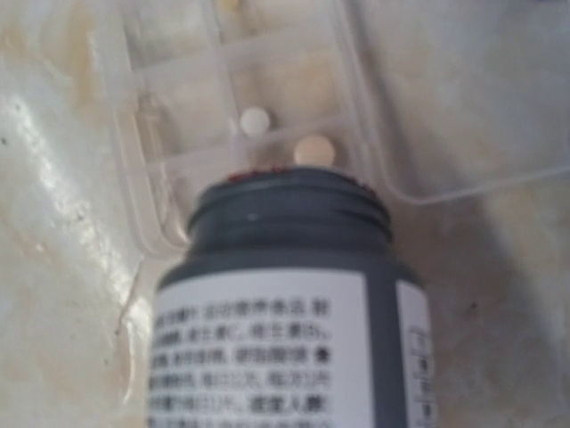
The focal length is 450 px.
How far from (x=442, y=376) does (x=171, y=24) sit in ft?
0.449

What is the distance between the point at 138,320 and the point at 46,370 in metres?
0.040

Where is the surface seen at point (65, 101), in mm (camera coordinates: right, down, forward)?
(-69, -36, 135)

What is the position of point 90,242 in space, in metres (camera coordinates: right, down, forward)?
(-0.060, 0.009, 0.136)

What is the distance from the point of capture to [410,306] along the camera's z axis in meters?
0.069

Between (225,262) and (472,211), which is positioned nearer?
(225,262)

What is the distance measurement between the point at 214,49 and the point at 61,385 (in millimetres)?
120

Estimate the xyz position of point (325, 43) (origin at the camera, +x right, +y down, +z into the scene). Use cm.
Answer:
(1.3, -5.1, 12.9)

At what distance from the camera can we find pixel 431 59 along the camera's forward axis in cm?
12.7

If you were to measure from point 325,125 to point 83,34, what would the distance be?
0.083 m

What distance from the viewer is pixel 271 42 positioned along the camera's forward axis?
130 millimetres

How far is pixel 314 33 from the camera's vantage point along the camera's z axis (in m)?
0.129

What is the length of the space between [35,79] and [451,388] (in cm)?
16.6

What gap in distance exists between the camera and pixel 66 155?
13.6 cm

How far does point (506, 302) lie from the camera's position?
12.9 cm

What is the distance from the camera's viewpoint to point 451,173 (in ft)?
0.421

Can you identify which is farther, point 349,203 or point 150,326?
point 150,326

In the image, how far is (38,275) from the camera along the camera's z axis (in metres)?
0.138

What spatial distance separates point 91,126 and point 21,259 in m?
0.050

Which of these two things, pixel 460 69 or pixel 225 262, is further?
pixel 460 69

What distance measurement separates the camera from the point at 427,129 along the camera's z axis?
5.05 inches
